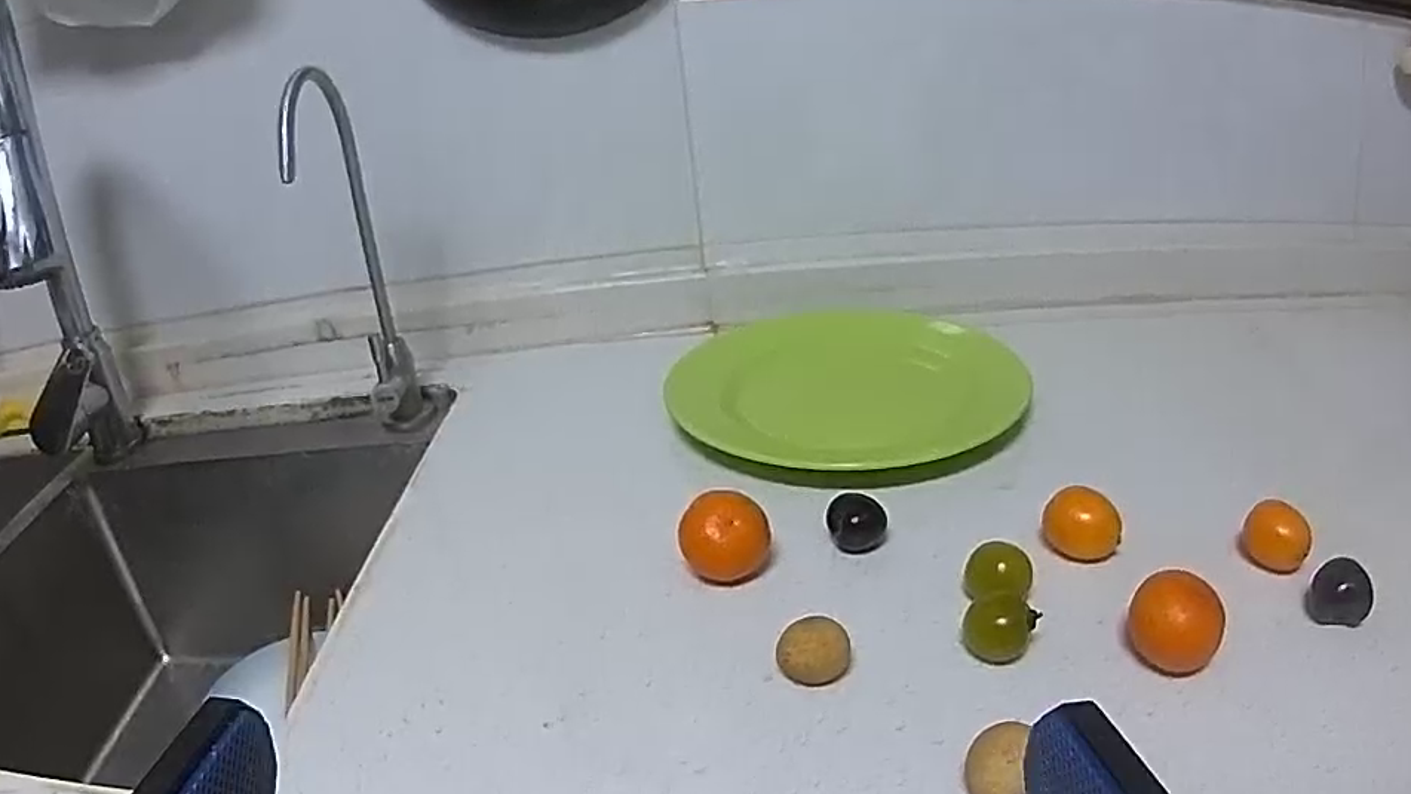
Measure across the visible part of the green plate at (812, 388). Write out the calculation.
Real span ≈ 21.6 cm
Edge pixels: (663, 391), (1030, 391)
Apparent span = 1030 - 663 = 367 px
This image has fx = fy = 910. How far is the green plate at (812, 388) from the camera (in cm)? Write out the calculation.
Distance from the camera = focal length × real span / apparent span = 910 × 21.6 / 367 = 53.6 cm
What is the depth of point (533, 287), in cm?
68.0
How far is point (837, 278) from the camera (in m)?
0.66
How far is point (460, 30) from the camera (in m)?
0.59
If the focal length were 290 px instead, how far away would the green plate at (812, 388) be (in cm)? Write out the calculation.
Distance from the camera = focal length × real span / apparent span = 290 × 21.6 / 367 = 17.1 cm
